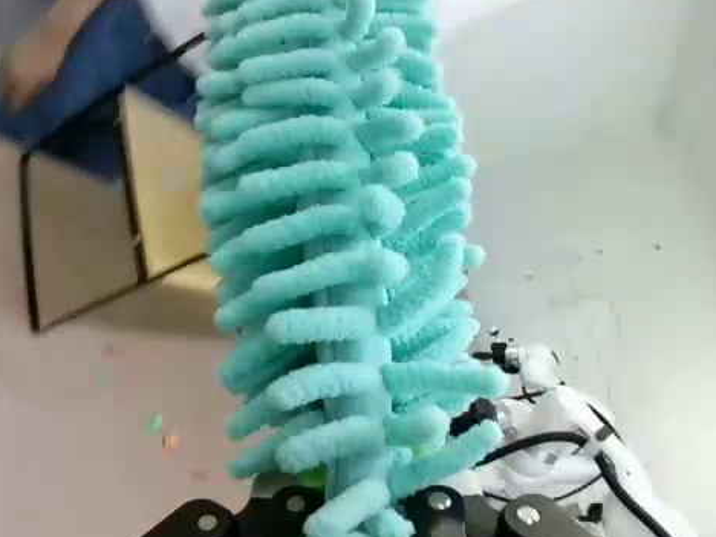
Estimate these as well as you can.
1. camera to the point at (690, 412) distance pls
Its depth is about 3.00 metres.
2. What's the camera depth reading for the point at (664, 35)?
The point at (664, 35) sits about 2.69 metres away.
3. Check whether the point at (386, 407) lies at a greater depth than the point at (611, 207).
No
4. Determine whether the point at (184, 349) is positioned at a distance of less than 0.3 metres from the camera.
No
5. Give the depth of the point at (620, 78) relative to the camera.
3.00 metres or so.
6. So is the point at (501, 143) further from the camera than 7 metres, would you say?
No
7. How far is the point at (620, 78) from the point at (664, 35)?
About 0.41 metres apart.
